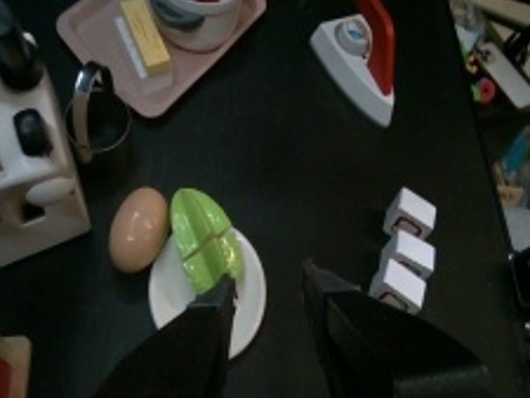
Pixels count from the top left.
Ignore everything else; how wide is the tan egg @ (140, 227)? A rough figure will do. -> 5 centimetres.
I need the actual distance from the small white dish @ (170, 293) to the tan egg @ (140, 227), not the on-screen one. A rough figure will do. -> 5 centimetres.
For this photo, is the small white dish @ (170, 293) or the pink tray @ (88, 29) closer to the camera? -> The small white dish.
